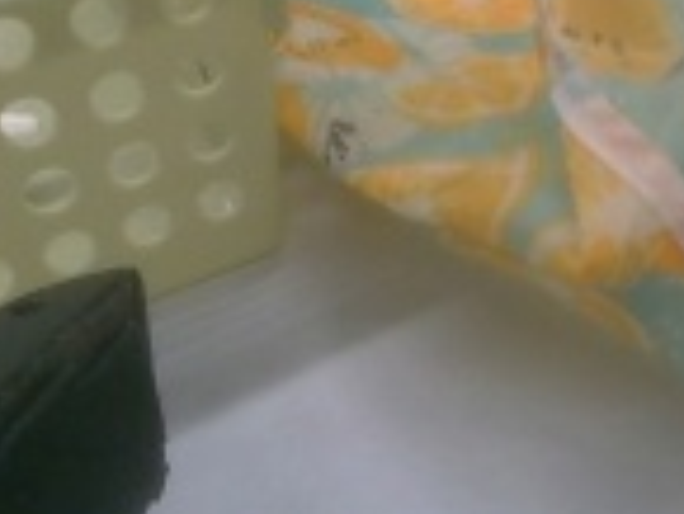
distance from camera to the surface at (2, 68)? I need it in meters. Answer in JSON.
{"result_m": 0.168}
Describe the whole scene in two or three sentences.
A pale, smooth surface fills the lower part of a blurry close-up, with a dark gripper finger at the lower left. A light green plastic wall with rows of holes stands at the upper left, and a teal item with an orange and yellow fruit-like print is at the upper right.
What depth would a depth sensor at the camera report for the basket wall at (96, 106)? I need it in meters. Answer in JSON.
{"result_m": 0.184}
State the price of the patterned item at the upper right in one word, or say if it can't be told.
Unknown
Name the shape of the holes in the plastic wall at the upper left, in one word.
Round
